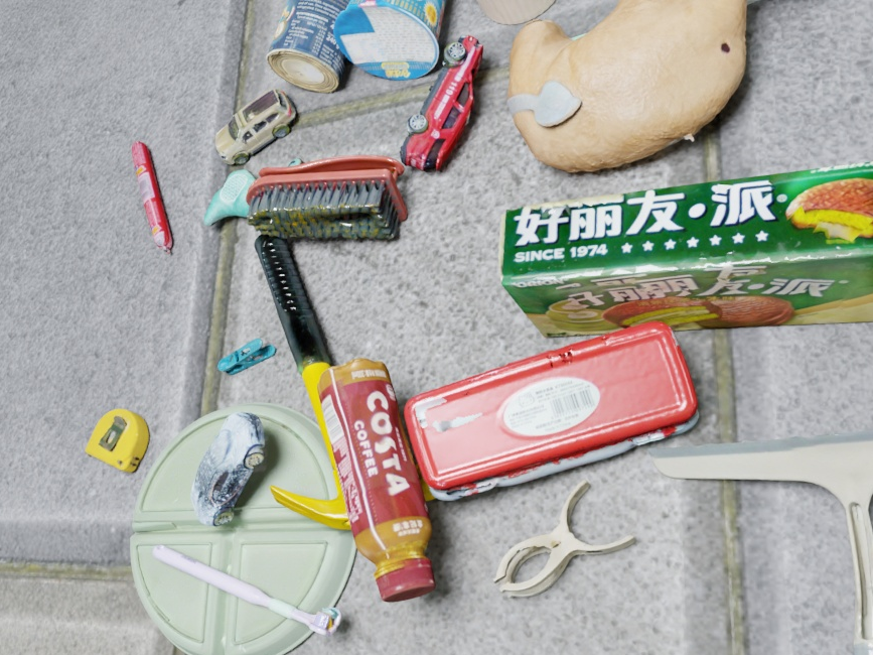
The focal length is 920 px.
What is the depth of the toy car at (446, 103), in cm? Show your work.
Edges: (478, 40), (414, 167)
True size parallel to the image plane ≈ 12.3 cm
Apparent size = √((478 - 414)² + (167 - 40)²) = 142 px
Depth = focal length · true size / apparent size = 920 · 12.3 / 142 = 79.7 cm
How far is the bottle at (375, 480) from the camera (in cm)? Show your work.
Edges: (348, 362), (408, 599)
True size parallel to the image plane ≈ 18.0 cm
Apparent size = √((408 - 348)² + (599 - 362)²) = 244 px
Depth = focal length · true size / apparent size = 920 · 18.0 / 244 = 67.9 cm
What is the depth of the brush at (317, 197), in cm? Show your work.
Edges: (246, 199), (404, 200)
True size parallel to the image plane ≈ 14.1 cm
Apparent size = √((404 - 246)² + (200 - 199)²) = 158 px
Depth = focal length · true size / apparent size = 920 · 14.1 / 158 = 82.1 cm
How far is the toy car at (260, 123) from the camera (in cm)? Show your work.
Edges: (217, 153), (292, 102)
True size parallel to the image plane ≈ 9.0 cm
Apparent size = √((292 - 217)² + (153 - 102)²) = 91 px
Depth = focal length · true size / apparent size = 920 · 9.0 / 91 = 91.0 cm
